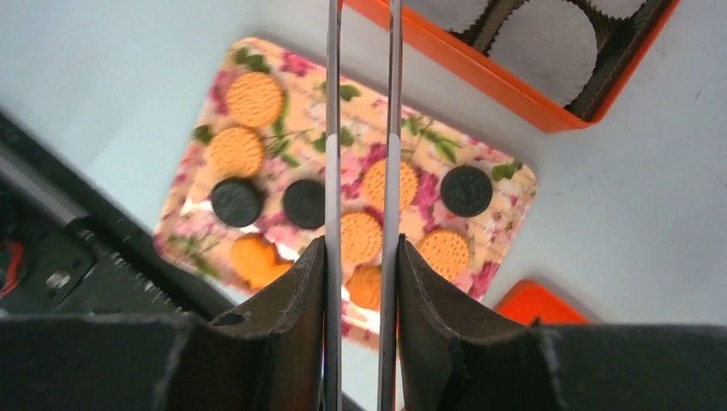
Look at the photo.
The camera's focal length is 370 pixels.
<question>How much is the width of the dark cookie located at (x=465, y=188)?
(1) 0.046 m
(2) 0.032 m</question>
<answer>1</answer>
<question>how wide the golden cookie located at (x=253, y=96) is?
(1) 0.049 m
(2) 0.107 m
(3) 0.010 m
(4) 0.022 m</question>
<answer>1</answer>
